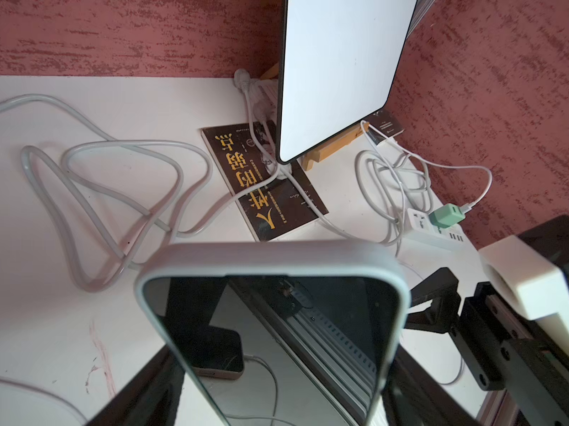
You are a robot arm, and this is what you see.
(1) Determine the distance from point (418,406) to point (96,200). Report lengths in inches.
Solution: 14.1 inches
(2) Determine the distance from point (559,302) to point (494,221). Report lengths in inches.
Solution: 23.9 inches
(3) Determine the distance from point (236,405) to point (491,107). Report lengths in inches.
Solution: 28.4 inches
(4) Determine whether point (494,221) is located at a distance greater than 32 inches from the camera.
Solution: no
